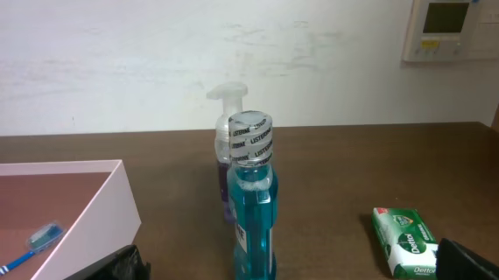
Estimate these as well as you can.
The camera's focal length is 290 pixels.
[request] If I poke the right side of the teal mouthwash bottle at [251, 175], as seen in the image, does it move closer to the green soap packet at [409, 244]?
[reply] no
[request] Starting a slow downward pan at the top of the picture, which would a viewer see before the other: the green soap packet at [409, 244] or the teal mouthwash bottle at [251, 175]?
[reply] the teal mouthwash bottle
[request] In a vertically flipped version of this photo, is the green soap packet at [409, 244] on the left or right?
[reply] right
